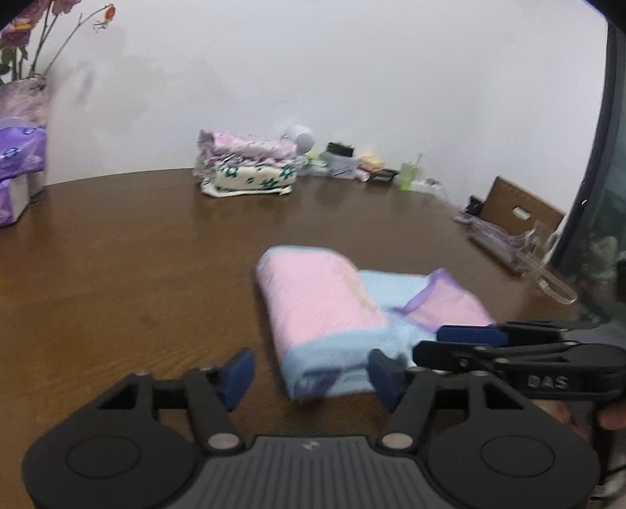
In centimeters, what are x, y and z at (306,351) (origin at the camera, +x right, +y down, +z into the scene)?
(-0.4, 6.2, 18.4)

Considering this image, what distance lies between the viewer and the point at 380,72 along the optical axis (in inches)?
32.48

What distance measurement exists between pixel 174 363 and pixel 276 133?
2.311ft

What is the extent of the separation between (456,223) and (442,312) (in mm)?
519

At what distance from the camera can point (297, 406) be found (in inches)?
6.98

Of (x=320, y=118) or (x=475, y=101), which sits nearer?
(x=320, y=118)

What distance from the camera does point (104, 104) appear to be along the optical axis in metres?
0.462

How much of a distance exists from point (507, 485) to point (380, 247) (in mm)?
425

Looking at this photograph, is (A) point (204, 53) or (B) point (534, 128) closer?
(A) point (204, 53)

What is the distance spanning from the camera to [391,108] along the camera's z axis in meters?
0.929

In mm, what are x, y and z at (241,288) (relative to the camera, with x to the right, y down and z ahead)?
(-69, 32, 281)

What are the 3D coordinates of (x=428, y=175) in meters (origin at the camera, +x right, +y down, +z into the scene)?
(0.487, -0.345, 1.160)

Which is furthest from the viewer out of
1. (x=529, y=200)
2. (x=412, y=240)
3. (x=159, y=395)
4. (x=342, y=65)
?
(x=529, y=200)

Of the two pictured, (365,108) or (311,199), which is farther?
(365,108)

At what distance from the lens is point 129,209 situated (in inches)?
15.44

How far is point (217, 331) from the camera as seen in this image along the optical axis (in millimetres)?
223

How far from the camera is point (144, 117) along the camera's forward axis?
1.758ft

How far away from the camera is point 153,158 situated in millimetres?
595

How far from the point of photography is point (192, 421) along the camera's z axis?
62 millimetres

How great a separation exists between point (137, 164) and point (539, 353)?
74.9 cm

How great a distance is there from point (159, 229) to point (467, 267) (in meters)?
0.494

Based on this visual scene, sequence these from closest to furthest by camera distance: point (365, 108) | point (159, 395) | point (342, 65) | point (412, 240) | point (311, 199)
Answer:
point (159, 395) < point (412, 240) < point (311, 199) < point (342, 65) < point (365, 108)

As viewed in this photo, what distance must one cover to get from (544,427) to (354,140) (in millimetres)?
970
